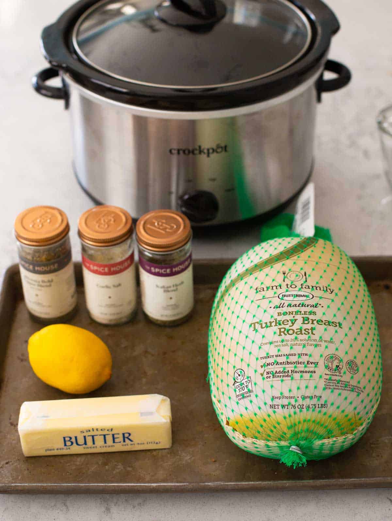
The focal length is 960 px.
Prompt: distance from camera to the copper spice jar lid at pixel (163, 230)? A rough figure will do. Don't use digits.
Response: eighty-six centimetres

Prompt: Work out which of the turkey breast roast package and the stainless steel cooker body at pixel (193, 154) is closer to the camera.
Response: the turkey breast roast package

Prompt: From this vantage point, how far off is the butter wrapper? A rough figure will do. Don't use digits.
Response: seventy-eight centimetres

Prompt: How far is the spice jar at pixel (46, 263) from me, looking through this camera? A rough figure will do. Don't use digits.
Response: eighty-seven centimetres

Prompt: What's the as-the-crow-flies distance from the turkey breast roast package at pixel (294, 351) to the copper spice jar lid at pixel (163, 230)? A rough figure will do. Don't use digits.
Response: eighteen centimetres

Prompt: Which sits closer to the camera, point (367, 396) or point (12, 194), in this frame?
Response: point (367, 396)

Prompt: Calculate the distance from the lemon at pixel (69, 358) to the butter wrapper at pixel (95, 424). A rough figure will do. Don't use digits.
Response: seven centimetres

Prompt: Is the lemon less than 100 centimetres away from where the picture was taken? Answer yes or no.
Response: yes

